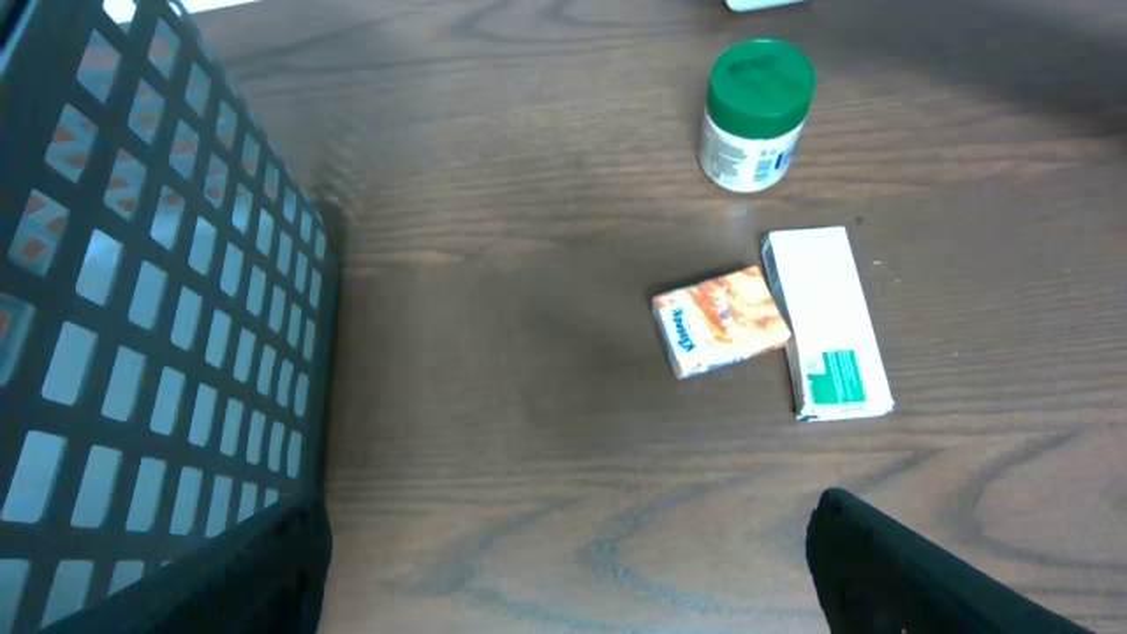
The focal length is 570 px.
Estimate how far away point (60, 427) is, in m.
0.18
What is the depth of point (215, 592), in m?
0.07
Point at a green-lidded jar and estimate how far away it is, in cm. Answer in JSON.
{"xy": [765, 78], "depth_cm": 36.4}
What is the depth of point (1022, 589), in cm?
31.3
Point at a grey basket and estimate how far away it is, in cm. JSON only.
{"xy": [169, 258], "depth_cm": 23.8}
